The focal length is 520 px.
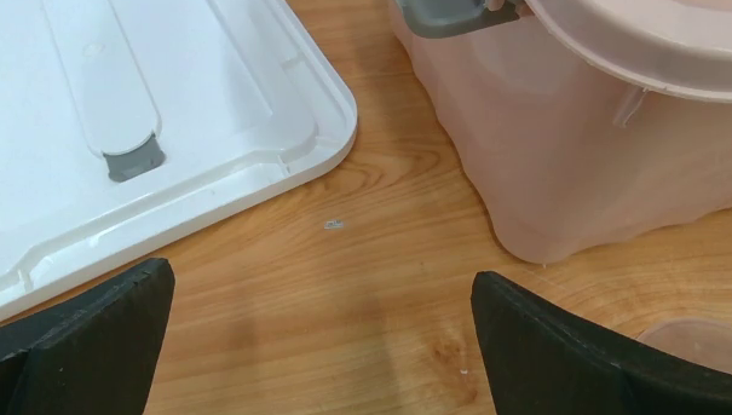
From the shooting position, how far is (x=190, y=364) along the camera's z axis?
8.12 inches

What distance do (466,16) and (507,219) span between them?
3.78 inches

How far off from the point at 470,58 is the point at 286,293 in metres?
0.119

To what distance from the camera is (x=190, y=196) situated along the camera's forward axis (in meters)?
0.240

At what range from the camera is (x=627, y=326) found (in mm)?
215

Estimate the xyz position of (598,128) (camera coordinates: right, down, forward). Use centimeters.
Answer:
(6.0, -2.0, 14.1)

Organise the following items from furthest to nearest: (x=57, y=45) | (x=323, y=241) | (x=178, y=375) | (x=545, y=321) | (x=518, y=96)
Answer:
(x=57, y=45) → (x=323, y=241) → (x=178, y=375) → (x=518, y=96) → (x=545, y=321)

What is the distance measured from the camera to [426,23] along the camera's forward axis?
0.131 m

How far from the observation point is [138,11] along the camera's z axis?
312 millimetres

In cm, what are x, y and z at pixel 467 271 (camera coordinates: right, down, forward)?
(4.3, 2.7, 22.7)

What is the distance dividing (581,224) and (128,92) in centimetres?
23.3

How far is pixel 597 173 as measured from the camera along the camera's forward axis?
156mm

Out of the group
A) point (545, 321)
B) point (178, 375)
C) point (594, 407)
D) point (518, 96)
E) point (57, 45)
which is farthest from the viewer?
point (57, 45)

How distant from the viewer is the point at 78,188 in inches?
9.67

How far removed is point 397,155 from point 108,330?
177 mm

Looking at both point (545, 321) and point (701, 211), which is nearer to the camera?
point (545, 321)

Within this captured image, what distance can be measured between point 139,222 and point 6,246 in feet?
0.204

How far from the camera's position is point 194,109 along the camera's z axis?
271 millimetres

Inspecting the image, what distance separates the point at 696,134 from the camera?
144mm

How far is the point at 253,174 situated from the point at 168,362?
0.092 m

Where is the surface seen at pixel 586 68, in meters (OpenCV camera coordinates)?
(0.052, -0.033, 0.128)

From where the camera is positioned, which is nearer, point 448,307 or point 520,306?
point 520,306

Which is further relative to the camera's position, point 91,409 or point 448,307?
point 448,307
